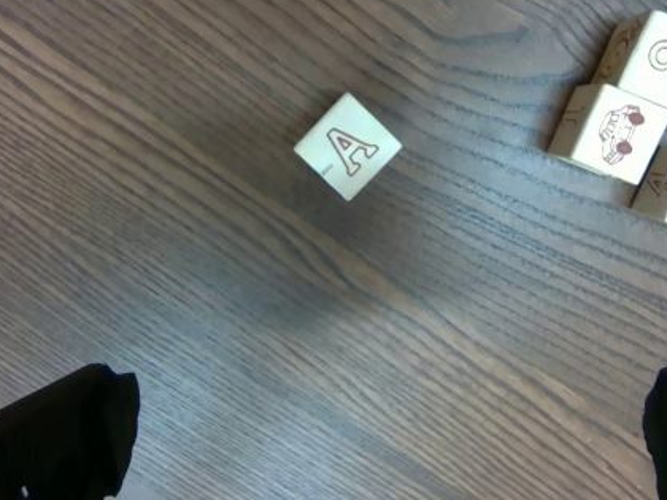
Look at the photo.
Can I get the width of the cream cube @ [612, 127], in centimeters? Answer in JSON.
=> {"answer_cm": 3.7}
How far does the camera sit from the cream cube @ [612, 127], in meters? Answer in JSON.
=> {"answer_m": 0.192}
